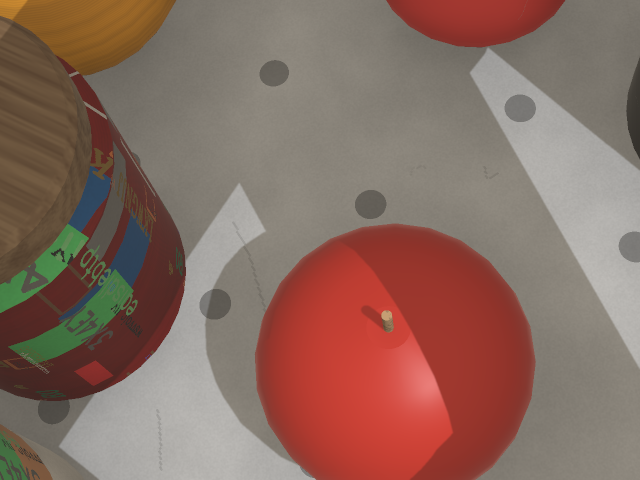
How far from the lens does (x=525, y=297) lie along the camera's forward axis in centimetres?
33.3

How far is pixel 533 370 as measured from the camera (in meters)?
0.284

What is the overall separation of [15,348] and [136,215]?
4.6cm

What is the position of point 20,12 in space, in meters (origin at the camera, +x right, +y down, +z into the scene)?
(-0.088, -0.067, 0.319)

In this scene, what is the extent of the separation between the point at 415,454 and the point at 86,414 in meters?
0.118

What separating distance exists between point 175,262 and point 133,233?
1.75 inches

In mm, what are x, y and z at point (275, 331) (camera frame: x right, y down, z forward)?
(-11, 23, 277)

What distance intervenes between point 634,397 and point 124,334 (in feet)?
0.488

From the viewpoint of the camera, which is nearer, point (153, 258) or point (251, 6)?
point (153, 258)

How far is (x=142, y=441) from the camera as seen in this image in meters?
0.329

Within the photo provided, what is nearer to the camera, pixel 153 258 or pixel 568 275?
pixel 153 258

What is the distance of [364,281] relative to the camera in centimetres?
26.9

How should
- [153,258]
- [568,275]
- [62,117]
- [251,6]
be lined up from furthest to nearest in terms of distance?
[251,6] > [568,275] > [153,258] > [62,117]

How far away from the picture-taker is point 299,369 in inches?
10.54

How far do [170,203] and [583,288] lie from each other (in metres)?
0.134

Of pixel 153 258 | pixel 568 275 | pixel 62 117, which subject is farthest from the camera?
pixel 568 275

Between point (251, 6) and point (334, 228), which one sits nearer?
point (334, 228)

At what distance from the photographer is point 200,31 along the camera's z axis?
37.8 cm

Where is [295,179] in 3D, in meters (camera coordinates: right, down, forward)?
(-0.008, -0.020, 0.354)

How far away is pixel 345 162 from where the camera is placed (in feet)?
1.164

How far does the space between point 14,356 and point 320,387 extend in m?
0.081

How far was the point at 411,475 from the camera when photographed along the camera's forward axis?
0.876ft

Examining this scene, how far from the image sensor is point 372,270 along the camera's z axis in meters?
0.270
